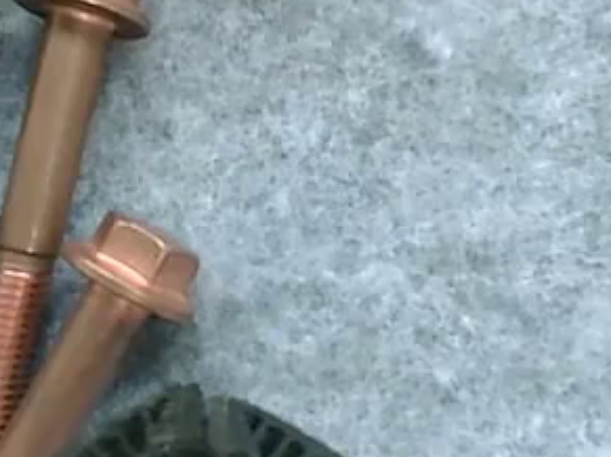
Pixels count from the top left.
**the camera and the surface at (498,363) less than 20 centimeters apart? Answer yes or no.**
Yes

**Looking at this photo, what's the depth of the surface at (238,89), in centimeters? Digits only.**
13.9

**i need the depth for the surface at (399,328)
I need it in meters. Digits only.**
0.130

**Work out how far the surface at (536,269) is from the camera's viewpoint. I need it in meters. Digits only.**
0.129

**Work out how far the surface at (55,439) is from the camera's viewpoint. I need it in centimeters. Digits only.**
12.8

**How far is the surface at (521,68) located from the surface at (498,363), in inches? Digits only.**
1.6

